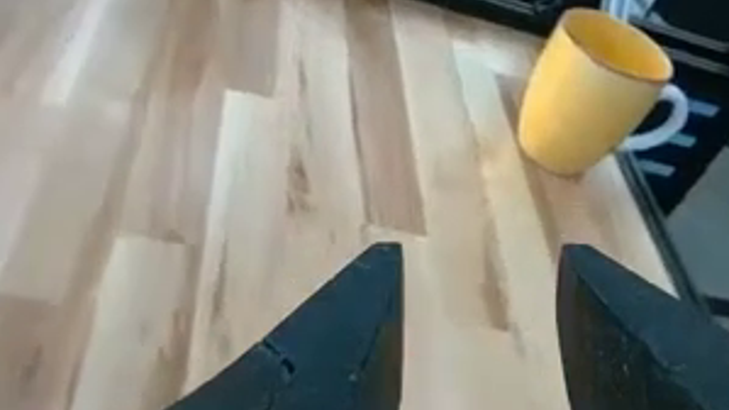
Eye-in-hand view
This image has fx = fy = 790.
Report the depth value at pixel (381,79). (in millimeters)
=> 603
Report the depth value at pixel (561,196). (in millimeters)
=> 570
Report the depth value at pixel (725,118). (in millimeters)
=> 839
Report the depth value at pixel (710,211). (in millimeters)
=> 2455
